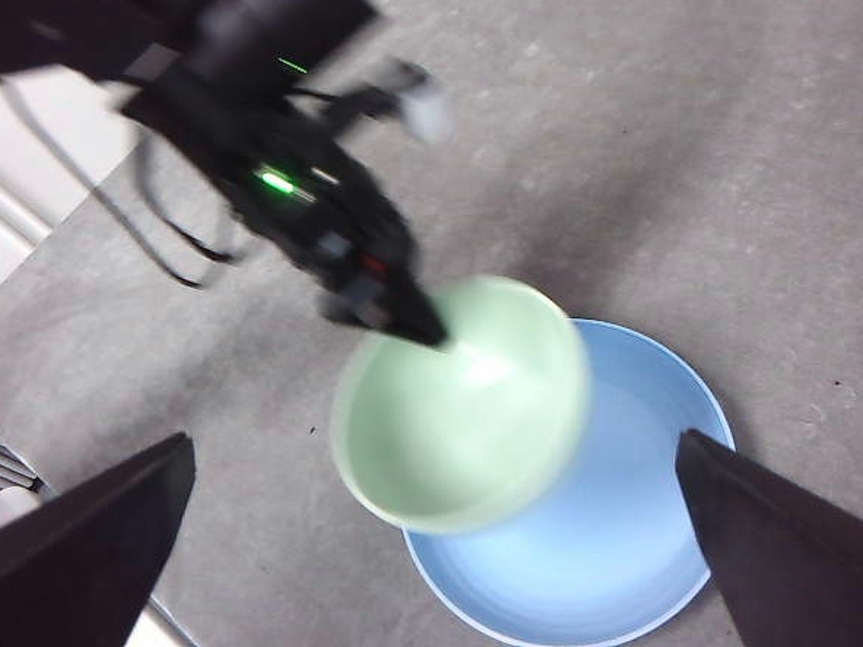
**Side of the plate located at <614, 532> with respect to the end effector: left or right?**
right

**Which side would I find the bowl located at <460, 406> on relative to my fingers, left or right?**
right

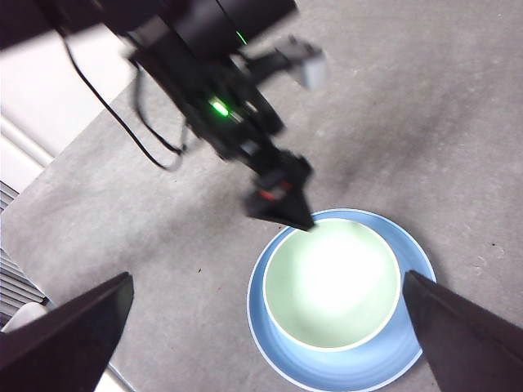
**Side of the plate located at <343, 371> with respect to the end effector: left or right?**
right

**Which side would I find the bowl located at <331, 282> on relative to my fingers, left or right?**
right

